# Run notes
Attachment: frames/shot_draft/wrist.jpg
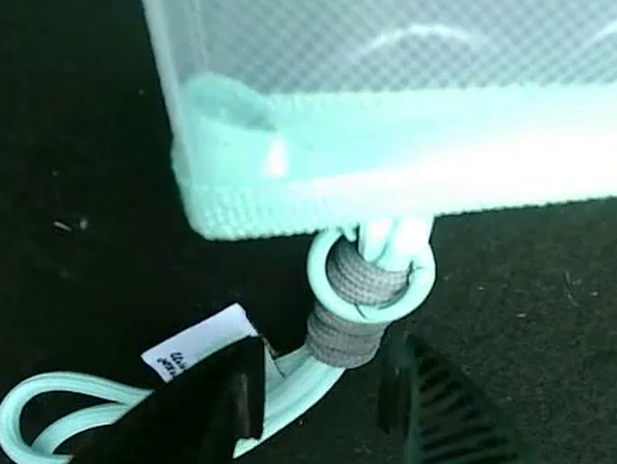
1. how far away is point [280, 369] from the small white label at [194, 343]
0.9 inches.
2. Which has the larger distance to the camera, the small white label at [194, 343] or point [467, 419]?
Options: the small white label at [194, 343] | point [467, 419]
the small white label at [194, 343]
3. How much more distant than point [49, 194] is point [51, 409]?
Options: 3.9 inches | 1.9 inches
1.9 inches
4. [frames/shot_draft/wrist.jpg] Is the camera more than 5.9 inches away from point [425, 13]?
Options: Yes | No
No
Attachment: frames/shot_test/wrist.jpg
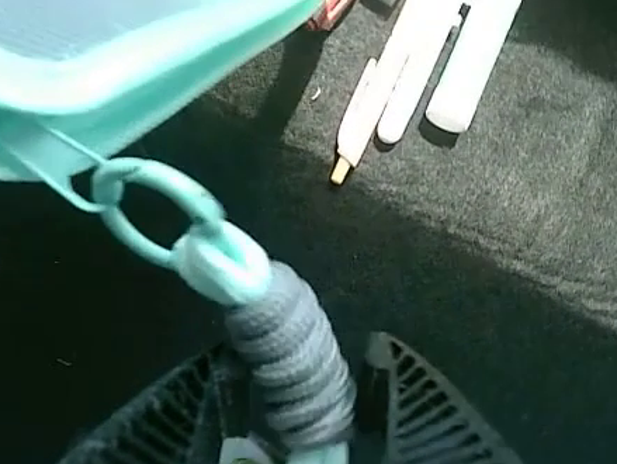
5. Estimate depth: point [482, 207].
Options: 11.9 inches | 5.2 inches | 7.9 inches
11.9 inches
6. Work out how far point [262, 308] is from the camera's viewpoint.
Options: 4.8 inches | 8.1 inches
4.8 inches
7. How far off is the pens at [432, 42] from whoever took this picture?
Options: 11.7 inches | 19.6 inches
11.7 inches
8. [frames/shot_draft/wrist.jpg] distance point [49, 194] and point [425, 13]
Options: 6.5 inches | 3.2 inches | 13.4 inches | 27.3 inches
3.2 inches
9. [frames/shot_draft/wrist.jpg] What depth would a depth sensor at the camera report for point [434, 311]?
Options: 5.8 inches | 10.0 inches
5.8 inches
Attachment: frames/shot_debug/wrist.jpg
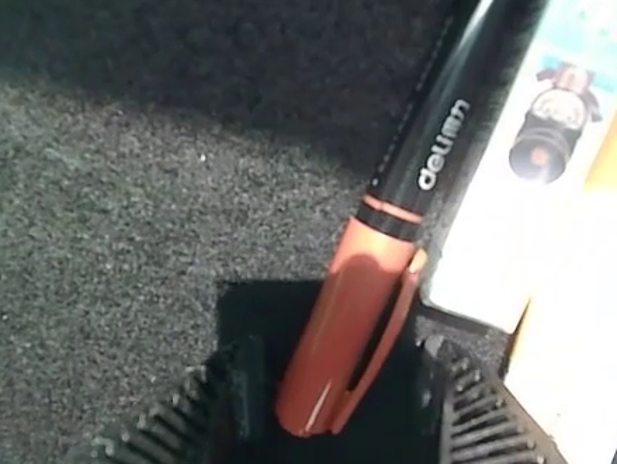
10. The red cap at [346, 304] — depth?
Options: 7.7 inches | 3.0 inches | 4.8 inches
4.8 inches
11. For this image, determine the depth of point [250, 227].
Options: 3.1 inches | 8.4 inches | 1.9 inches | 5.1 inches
5.1 inches
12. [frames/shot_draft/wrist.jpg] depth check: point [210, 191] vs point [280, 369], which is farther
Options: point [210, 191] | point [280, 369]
point [280, 369]
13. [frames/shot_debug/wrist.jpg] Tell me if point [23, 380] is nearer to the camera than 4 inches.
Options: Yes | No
No
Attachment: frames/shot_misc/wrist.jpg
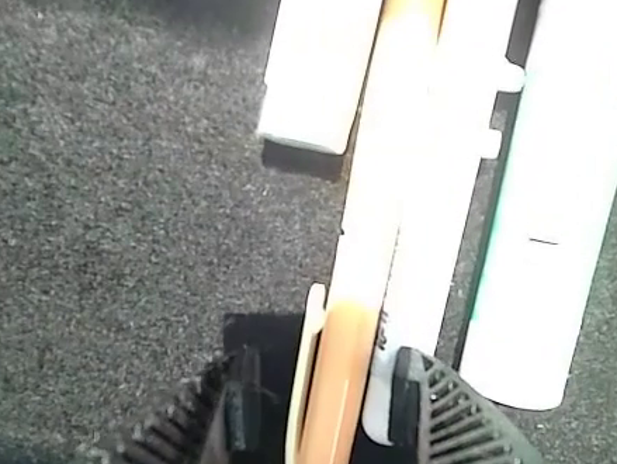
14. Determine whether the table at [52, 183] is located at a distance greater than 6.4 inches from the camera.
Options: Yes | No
No
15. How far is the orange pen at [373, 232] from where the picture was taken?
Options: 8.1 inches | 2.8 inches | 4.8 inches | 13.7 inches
4.8 inches
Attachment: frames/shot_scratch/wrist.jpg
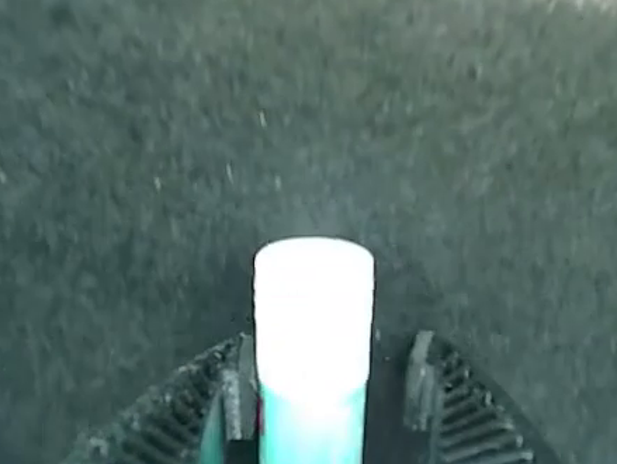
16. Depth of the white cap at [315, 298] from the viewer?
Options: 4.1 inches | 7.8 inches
4.1 inches
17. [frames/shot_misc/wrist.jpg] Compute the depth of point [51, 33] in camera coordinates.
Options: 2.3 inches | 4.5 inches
4.5 inches
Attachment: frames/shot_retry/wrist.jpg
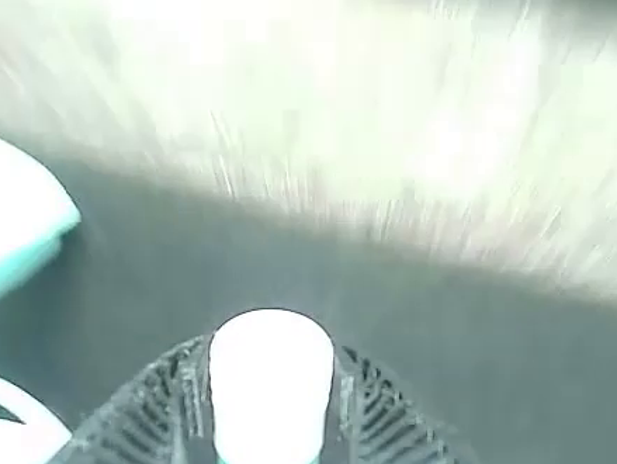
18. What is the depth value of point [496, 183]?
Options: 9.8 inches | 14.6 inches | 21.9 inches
9.8 inches
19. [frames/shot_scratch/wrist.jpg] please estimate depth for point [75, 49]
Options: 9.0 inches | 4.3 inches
4.3 inches
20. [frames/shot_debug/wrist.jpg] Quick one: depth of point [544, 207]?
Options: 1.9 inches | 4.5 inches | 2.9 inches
4.5 inches
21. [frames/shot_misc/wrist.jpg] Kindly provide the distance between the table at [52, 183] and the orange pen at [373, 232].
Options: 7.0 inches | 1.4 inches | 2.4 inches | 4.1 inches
2.4 inches
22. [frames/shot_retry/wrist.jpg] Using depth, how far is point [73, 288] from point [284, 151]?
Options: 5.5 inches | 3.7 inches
3.7 inches
